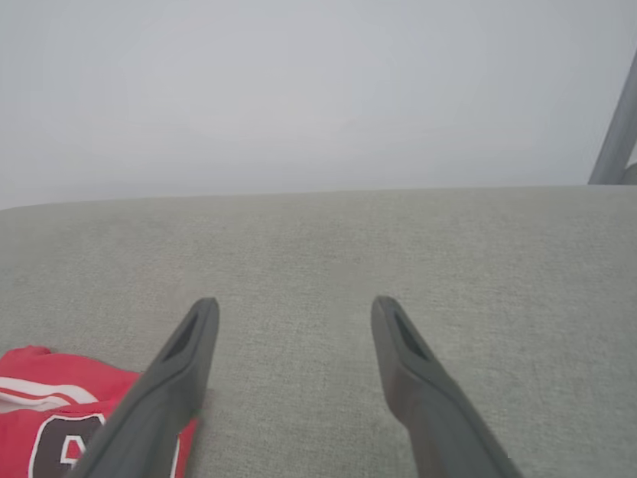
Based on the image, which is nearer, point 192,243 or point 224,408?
point 224,408

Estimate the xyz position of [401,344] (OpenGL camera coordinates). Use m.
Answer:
(0.019, -0.025, -0.090)

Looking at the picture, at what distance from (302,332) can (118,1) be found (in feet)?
1.671

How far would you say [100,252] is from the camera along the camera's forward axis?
43.8cm

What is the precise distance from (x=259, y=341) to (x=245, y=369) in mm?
25

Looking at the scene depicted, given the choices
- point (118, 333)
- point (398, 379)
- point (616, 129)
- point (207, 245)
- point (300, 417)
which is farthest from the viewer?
point (616, 129)

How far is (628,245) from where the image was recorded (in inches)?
12.96

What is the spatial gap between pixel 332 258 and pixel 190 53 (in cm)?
38.6

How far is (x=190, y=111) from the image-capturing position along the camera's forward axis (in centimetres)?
58.9

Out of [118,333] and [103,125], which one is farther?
[103,125]

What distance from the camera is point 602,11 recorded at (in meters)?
0.442

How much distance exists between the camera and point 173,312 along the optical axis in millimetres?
330

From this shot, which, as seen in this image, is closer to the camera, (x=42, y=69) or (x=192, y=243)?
(x=192, y=243)

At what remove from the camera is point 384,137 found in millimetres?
575

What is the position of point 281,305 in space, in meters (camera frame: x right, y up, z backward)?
(-0.031, -0.057, -0.320)

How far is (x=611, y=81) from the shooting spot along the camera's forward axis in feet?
1.603

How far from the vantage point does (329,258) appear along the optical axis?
0.357 meters

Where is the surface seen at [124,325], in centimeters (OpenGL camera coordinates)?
(-17.8, -8.0, -33.2)

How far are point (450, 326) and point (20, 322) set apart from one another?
0.422 metres

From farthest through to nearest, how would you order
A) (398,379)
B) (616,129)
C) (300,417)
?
(616,129)
(300,417)
(398,379)

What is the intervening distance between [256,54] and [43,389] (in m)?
0.466

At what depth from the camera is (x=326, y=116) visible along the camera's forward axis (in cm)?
56.6

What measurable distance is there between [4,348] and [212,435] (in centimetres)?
26.0
